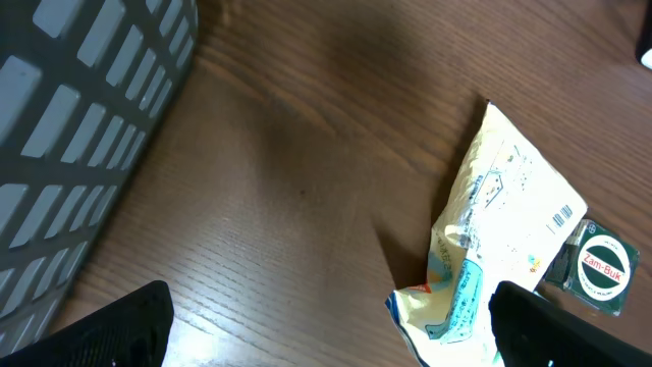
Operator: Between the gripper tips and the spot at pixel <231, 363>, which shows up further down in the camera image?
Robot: In the camera image, the spot at pixel <231, 363> appears further down.
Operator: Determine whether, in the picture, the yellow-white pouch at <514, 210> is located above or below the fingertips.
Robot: In the picture, the yellow-white pouch at <514, 210> is above the fingertips.
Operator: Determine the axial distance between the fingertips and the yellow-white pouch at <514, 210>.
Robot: Approximately 0.145 metres.
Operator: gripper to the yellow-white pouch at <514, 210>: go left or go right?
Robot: Right, judging by the image.
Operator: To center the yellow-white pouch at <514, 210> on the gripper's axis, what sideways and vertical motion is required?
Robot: Go 0.142 metres to the right and 0.056 metres down.
